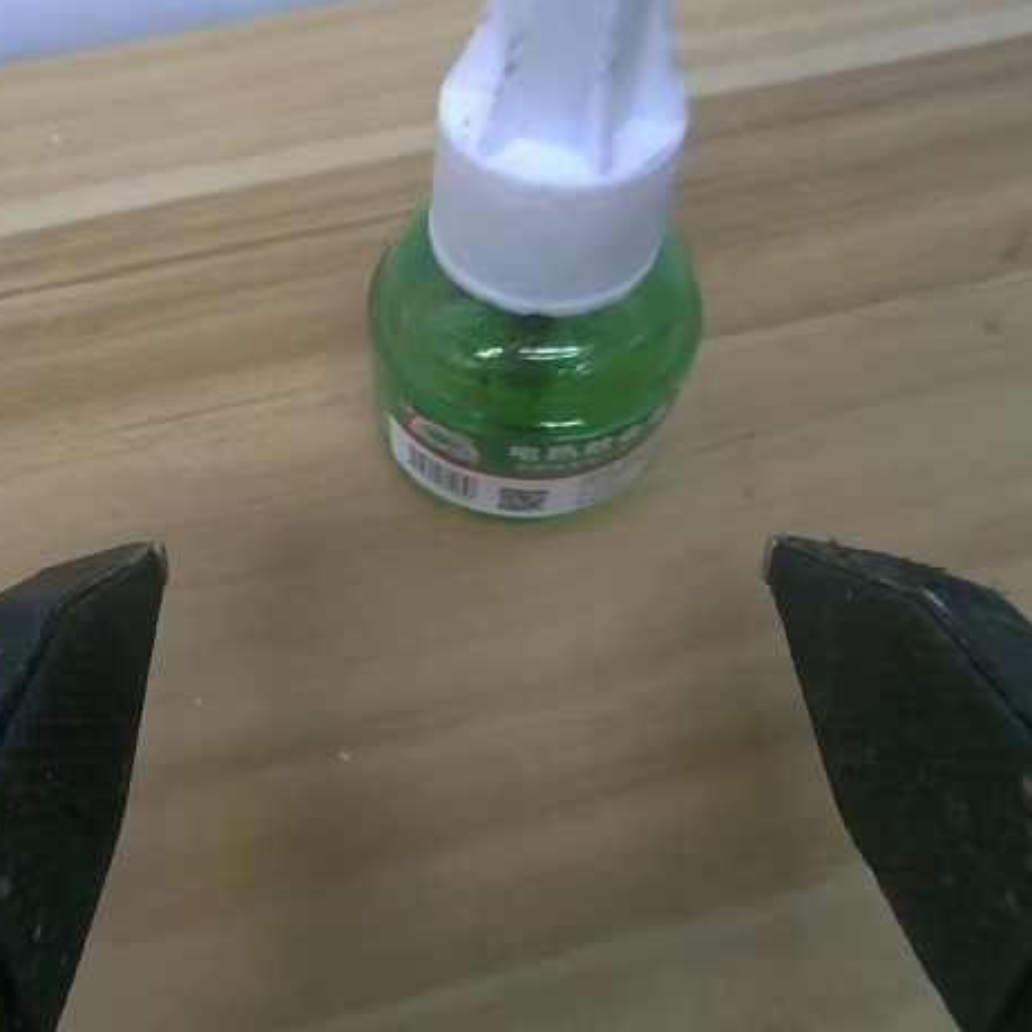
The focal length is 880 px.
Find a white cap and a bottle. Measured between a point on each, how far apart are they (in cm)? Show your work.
White cap: pixel (548, 228), depth ~ 8.7 cm
Bottle: pixel (534, 300), depth ~ 9.8 cm
Difference across the image ~ 0.5 cm
Depth difference = 9.8 - 8.7 = 1.1 cm
Straight-line distance = sqrt(difference across the image**2 + depth difference**2) = sqrt(0.5**2 + 1.1**2) = 1.2 cm
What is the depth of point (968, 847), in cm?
6.5
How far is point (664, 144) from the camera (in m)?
0.082
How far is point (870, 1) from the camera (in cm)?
19.6
